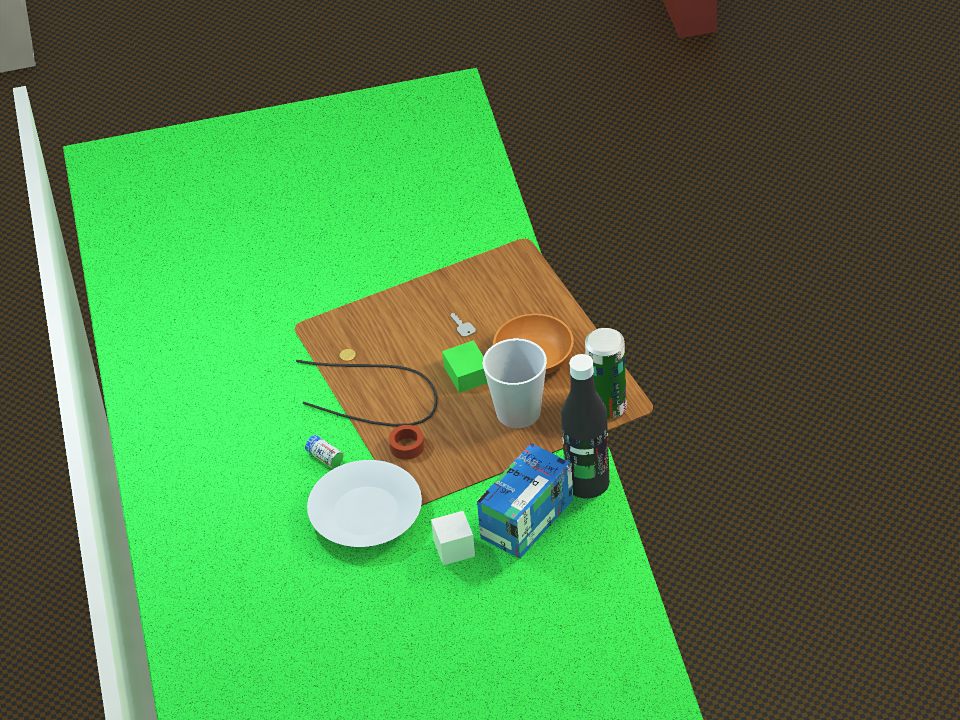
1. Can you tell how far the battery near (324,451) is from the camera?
3.57 metres
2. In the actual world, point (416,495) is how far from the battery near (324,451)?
0.15 metres
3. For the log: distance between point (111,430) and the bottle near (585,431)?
0.69 metres
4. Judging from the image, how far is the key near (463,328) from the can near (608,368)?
0.30 metres
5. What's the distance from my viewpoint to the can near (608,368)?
3.52 metres
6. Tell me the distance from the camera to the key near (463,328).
3.74 metres
